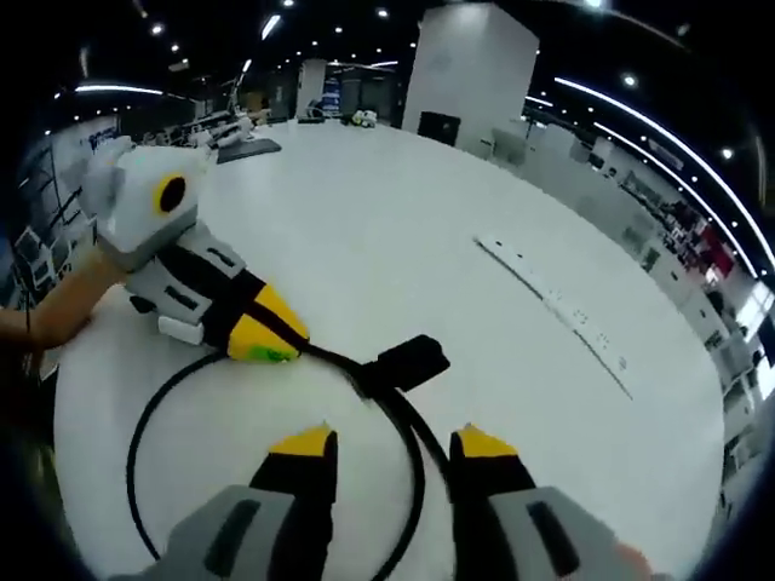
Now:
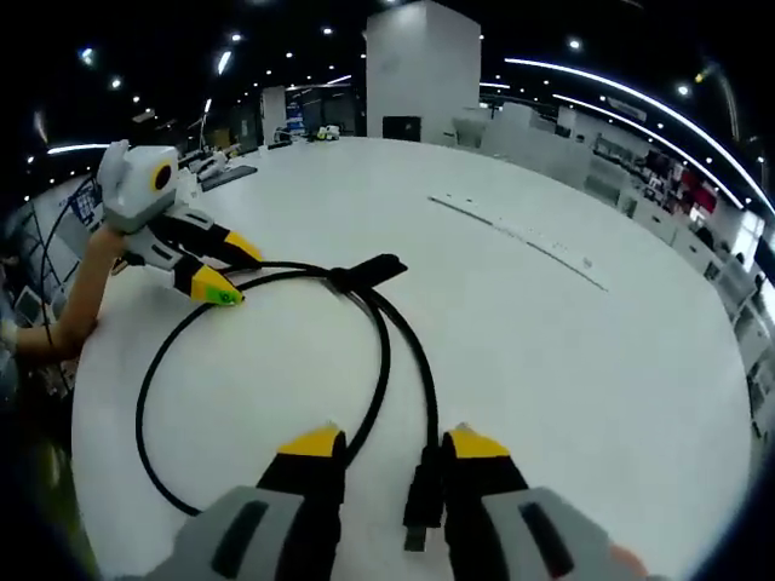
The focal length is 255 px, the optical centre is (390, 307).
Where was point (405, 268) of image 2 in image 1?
[447, 363]
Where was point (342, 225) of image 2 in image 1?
[373, 269]
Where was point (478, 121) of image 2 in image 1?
[518, 136]
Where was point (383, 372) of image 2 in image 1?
[411, 518]
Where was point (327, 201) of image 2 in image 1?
[357, 220]
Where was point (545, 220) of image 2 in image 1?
[589, 295]
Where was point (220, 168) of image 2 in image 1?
[243, 137]
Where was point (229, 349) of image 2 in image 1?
[227, 447]
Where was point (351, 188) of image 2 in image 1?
[387, 204]
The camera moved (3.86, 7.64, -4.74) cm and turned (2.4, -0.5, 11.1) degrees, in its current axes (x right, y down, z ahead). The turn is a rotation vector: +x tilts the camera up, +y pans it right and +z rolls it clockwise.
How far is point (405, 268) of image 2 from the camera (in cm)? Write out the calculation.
In image 1: (447, 363)
Lens distortion: small
Without the rotation = (447, 363) rotated by (-2.4, 0.5, -11.1) degrees = (461, 362)
Shift in y = 362 − 268 = 94 px
Pixels from centre = 362 − 307 = 55 px
Depth = (focal length × move down − pixels from centre × move ahead) / shift = (255 × 7.64 − 55 × (-4.74)) / 94 = (1948.2 − (-260.7)) / 94 = 2208.9 / 94 = 23.5 cm
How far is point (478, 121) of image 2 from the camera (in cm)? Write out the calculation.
In image 1: (518, 136)
Lens distortion: too large to triangulate
Estimated depth ≈ 178.5 cm
